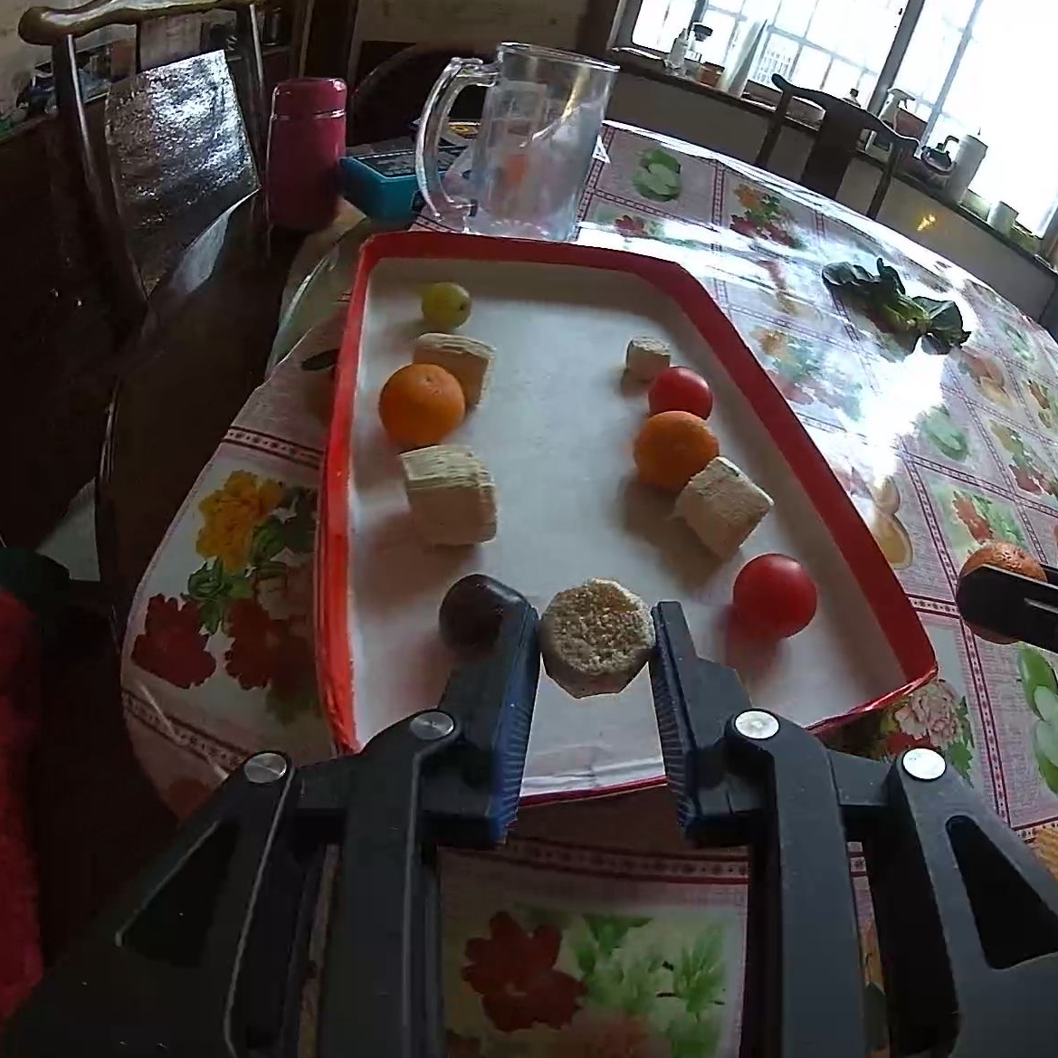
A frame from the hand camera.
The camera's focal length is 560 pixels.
Looking at the picture, what's the actual width of the grainy beige puck at (597, 637)?
Probably around 22 mm.
